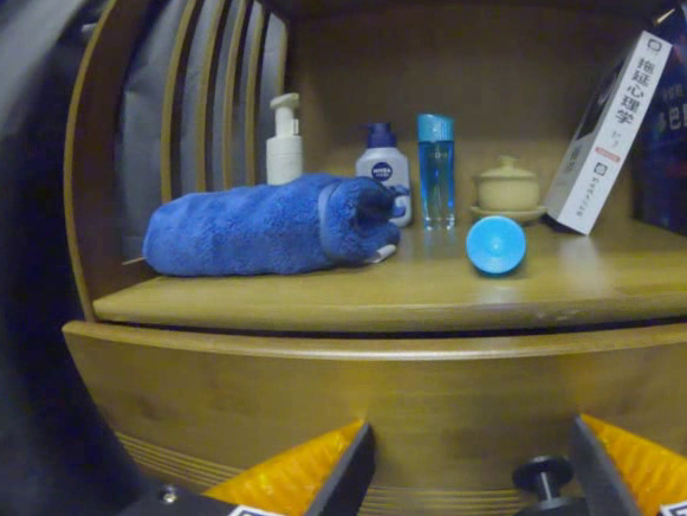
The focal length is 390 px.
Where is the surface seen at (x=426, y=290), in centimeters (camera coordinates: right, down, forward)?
(3.8, 1.7, 17.5)

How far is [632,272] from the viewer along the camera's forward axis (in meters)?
0.160

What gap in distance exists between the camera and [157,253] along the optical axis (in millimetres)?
256

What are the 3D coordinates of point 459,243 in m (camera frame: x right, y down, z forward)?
(0.092, -0.014, 0.299)

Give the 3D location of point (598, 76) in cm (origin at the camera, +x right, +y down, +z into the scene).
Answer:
(31.6, -29.8, 38.7)

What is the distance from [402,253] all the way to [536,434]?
17.7 cm

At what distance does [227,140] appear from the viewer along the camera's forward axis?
1.252ft

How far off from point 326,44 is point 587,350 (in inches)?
21.83

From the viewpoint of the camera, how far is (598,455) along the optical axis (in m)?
0.086

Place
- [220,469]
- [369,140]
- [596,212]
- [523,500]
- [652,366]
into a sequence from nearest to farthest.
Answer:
[652,366]
[523,500]
[220,469]
[596,212]
[369,140]

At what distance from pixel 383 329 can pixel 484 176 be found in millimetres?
272

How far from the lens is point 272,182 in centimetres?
43.1

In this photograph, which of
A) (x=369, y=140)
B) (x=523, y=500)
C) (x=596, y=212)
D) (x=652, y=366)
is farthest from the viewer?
(x=369, y=140)

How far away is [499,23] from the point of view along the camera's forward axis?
16.25 inches

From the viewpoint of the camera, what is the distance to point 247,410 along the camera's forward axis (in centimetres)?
16.1

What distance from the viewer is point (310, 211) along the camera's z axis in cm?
22.4

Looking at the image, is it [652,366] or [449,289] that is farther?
[449,289]

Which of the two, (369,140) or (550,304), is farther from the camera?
(369,140)

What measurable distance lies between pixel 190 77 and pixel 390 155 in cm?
24.3

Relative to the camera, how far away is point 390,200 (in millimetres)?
316

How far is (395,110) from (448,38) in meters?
0.142

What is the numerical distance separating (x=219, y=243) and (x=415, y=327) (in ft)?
0.474

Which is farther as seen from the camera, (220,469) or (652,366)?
(220,469)
